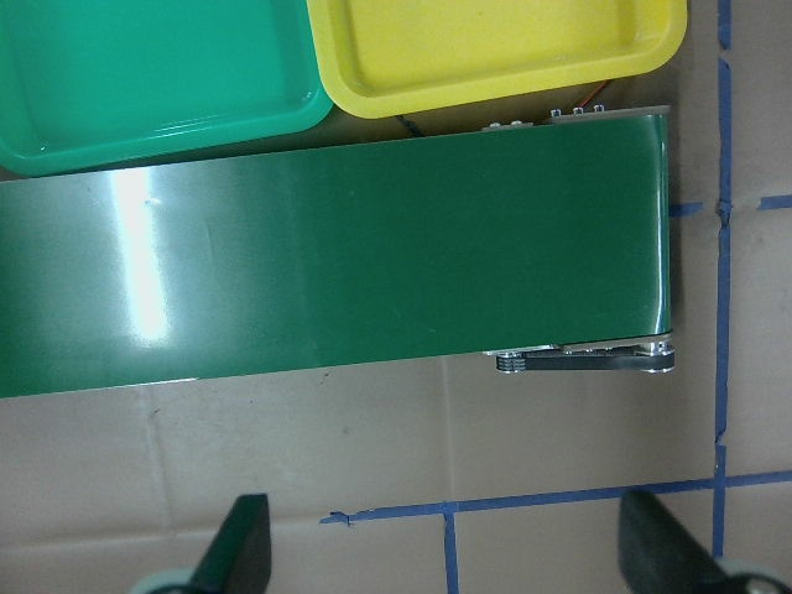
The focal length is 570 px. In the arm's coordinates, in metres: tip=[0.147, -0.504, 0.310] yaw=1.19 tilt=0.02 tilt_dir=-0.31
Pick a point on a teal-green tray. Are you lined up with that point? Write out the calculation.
Teal-green tray: pixel (114, 81)
Going straight down, the gripper lands at: (416, 341)
Gap right in the image ≈ -0.223 m
Gap up in the image ≈ 0.193 m
Image right, in the arm's axes = (cos(yaw), sin(yaw)) = (cos(1.19), sin(1.19)) = (0.372, 0.928)
Image up, in the arm's axes = (-sin(yaw), cos(yaw)) = (-0.928, 0.372)
Move = gap right · image right + gap up · image up = -0.223 · (0.372, 0.928) + 0.193 · (-0.928, 0.372) = (-0.262, -0.135) m
New position = tip + move = (0.147, -0.504) + (-0.262, -0.135) = (-0.115, -0.639) m
Distance to move = √((-0.262)² + (-0.135)²) = 0.295 m
Lined up (within 0.02 m)? 0.295 ≥ 0.02, so no
